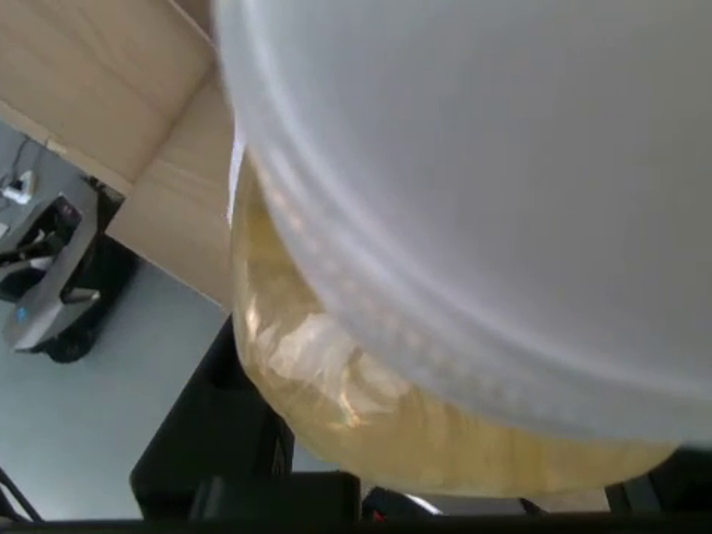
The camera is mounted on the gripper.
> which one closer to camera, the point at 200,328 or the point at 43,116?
the point at 43,116
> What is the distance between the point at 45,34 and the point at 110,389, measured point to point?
~138.0 centimetres
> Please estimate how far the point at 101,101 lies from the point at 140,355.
~121.5 centimetres
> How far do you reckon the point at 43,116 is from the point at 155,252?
~24.1 centimetres
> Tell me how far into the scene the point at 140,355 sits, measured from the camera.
~173.2 centimetres
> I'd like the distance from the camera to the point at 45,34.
~64.2 centimetres
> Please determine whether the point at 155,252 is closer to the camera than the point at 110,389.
yes
